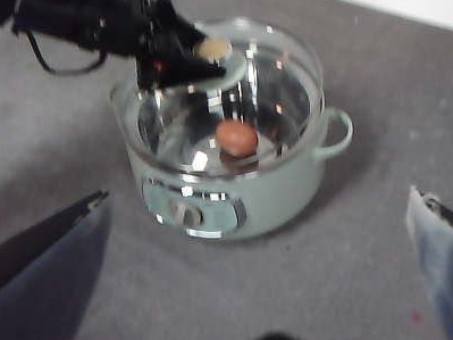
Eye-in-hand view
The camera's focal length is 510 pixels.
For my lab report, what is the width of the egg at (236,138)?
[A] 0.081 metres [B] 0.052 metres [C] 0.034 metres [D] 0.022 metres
[B]
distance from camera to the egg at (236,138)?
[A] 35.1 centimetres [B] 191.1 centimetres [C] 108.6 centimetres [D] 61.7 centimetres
[D]
